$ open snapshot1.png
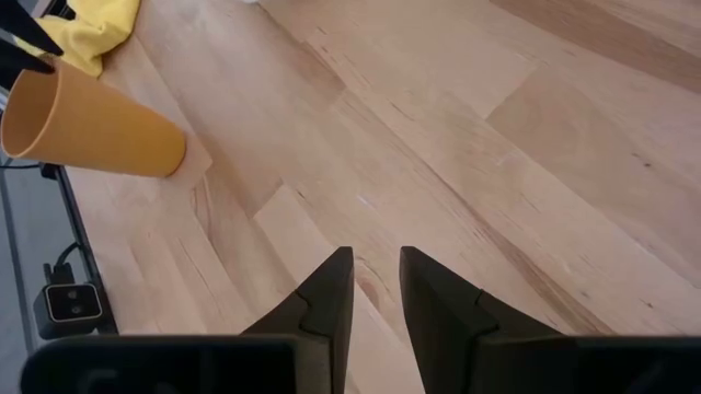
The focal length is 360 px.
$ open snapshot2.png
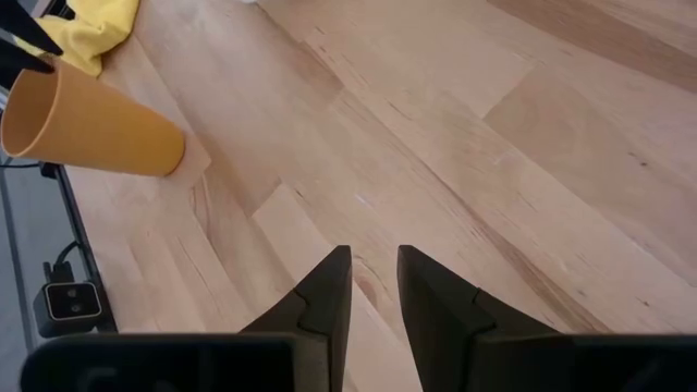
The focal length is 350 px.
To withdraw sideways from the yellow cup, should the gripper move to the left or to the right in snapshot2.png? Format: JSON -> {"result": "right"}
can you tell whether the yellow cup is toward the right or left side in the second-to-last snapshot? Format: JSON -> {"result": "left"}
